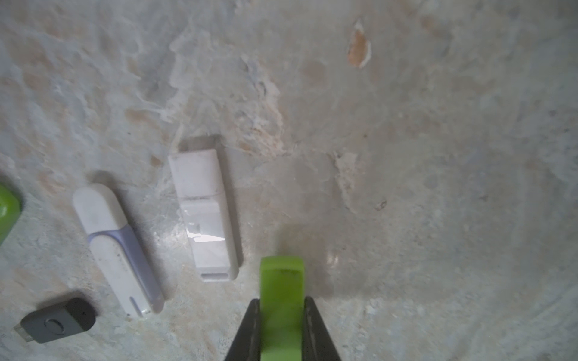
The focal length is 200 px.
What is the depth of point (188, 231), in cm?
9.0
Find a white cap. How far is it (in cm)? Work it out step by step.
Location: (95, 202)
Edge pixels: (79, 218), (117, 200)
Span in the image = sqrt((117 - 79)^2 + (218 - 200)^2) = 42 px
Real span ≈ 1.8 cm
Distance from the camera = focal length * real span / span in the image = 200 * 1.8 / 42 = 8.6 cm
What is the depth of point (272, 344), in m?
0.08
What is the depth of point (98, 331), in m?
0.13
